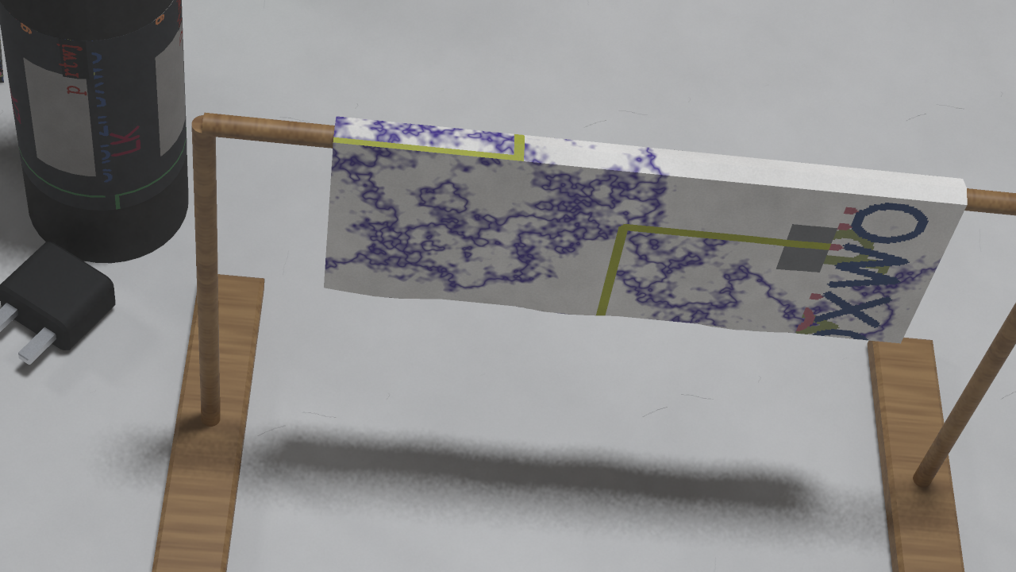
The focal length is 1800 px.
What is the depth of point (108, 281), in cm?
81.6
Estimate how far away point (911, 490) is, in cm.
81.2
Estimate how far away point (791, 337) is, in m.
0.87
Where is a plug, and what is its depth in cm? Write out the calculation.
Pixel: (55, 299)
Endpoints: (16, 268), (82, 337)
Apparent size = sqrt((82 - 16)^2 + (337 - 268)^2) = 95 px
True size: about 4.3 cm
Depth = focal length * true size / apparent size = 1800 * 4.3 / 95 = 81.5 cm
